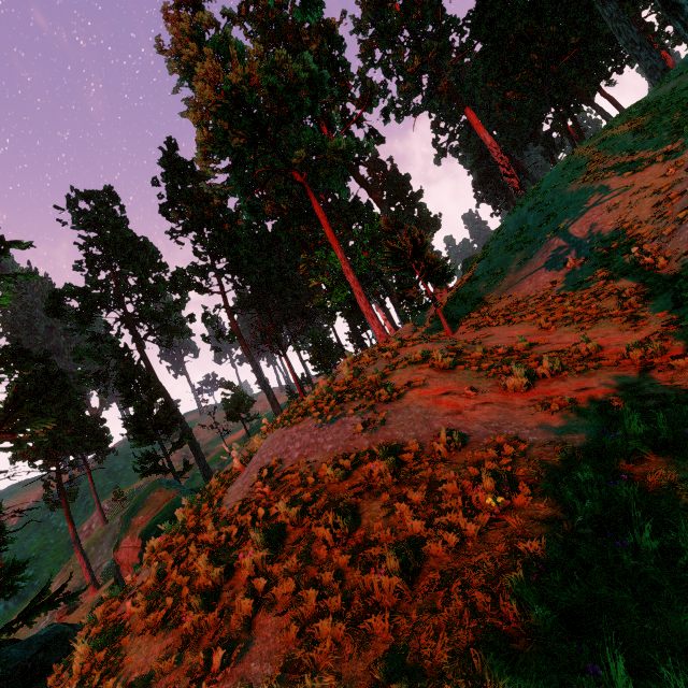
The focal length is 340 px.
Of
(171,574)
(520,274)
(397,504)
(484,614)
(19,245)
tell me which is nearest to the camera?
(484,614)

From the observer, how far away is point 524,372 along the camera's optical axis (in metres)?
6.95

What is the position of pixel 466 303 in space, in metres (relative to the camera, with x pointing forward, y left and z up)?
(18.78, -6.66, 2.20)

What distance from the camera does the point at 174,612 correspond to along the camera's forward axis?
530 centimetres

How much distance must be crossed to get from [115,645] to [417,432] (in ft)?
20.0

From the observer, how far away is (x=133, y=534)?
653 inches

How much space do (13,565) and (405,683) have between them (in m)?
16.2

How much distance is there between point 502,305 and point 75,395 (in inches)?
1463

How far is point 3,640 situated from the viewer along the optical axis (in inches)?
516

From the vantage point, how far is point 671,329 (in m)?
7.58

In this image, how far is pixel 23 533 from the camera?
190 feet

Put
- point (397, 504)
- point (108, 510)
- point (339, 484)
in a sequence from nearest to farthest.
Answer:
point (397, 504) → point (339, 484) → point (108, 510)

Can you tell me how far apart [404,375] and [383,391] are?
1.29 metres

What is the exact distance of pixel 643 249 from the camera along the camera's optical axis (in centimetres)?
1195

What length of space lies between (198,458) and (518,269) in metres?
32.7

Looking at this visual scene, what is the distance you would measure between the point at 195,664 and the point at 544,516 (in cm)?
454

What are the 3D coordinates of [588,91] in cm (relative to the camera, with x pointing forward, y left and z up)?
(3462, -2462, 2537)

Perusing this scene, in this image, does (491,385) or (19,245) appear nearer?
(491,385)

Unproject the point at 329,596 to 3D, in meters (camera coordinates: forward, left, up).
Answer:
(3.96, 0.17, -2.90)

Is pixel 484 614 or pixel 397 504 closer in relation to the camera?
pixel 484 614

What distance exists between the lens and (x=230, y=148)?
71.2 feet

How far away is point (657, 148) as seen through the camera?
15461 millimetres

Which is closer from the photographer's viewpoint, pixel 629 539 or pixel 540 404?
pixel 629 539
